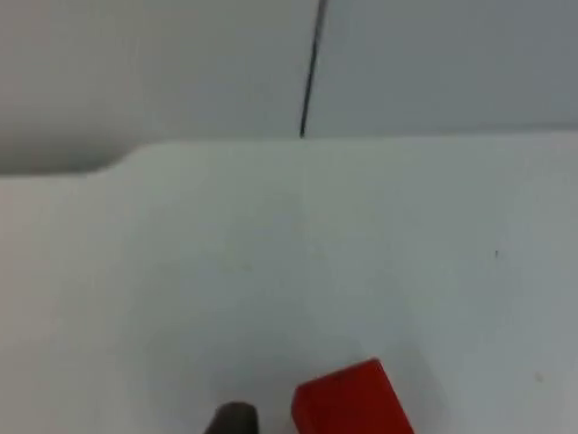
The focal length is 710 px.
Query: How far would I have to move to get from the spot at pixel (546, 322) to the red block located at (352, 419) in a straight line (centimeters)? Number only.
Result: 17.5
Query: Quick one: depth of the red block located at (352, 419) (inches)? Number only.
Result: 14.7
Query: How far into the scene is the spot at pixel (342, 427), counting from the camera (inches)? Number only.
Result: 14.6
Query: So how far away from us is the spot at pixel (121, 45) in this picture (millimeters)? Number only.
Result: 452
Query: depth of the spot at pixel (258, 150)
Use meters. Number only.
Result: 0.541
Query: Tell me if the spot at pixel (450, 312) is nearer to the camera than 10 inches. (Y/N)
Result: N.
